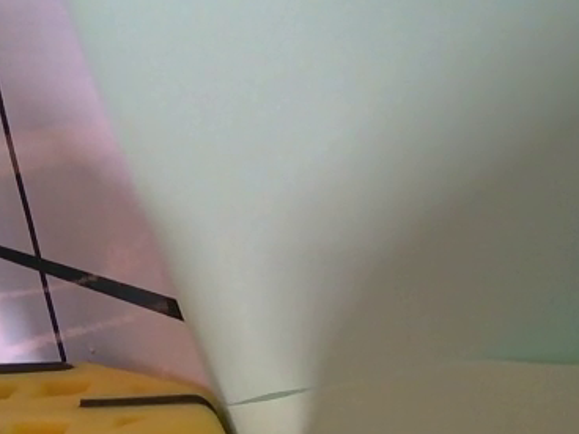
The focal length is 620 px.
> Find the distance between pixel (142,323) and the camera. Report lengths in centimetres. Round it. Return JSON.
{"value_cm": 12}
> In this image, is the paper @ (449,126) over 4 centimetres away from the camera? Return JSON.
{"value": true}
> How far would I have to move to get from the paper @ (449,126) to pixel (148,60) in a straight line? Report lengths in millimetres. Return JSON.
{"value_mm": 54}
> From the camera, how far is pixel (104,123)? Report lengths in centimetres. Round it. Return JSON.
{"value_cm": 11}
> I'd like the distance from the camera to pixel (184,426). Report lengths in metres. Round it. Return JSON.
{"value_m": 0.10}
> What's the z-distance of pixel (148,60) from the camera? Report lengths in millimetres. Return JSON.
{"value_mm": 98}
